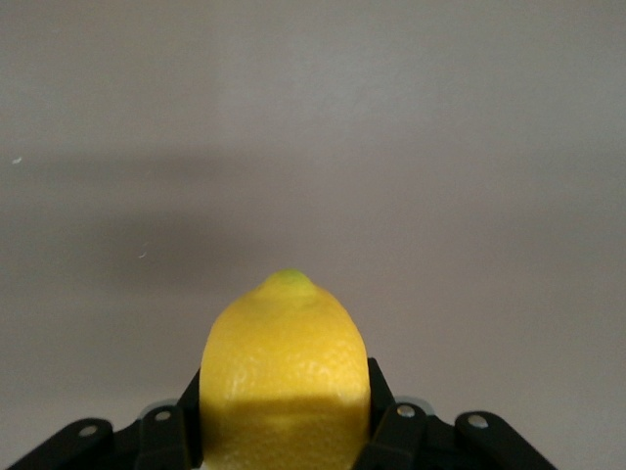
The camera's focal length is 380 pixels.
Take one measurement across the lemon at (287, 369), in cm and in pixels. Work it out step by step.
Physical span: about 5.7 cm
Opposite edges: (201, 369), (367, 369)
Span in the image = 367 - 201 = 166 px
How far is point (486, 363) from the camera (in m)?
0.55
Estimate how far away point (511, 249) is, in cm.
49.6
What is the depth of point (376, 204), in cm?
45.5
